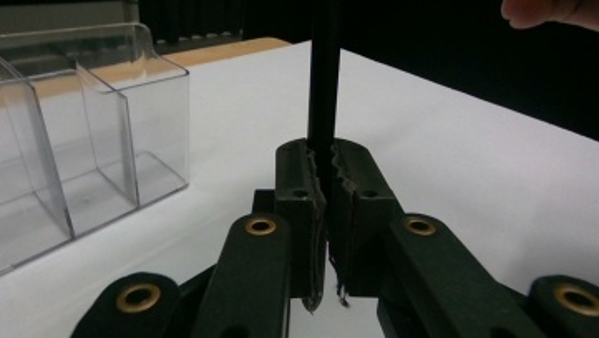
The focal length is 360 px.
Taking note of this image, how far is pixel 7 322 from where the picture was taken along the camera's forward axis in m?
0.162

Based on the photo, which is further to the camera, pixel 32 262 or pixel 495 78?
pixel 495 78

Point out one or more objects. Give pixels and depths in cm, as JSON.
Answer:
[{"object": "slim black brush", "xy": [324, 67], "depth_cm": 9.3}]

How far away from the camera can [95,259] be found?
19.7 cm

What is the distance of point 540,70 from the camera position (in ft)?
2.068

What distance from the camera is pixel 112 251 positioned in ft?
0.667

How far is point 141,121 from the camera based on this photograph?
20.2 centimetres

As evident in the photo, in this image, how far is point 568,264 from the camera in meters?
0.258

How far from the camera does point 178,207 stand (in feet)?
0.789

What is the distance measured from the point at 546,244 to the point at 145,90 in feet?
0.963

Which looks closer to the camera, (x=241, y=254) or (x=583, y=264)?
(x=241, y=254)

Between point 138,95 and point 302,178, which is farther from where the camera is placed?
point 138,95

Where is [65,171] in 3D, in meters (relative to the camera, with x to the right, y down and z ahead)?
(-0.121, 0.001, 0.181)

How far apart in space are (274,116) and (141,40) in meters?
0.160

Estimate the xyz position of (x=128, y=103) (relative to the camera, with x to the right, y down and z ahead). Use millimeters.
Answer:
(-92, -35, 189)

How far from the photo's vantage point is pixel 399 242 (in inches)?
2.71

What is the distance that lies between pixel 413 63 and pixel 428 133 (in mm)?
434

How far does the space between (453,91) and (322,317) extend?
0.417m
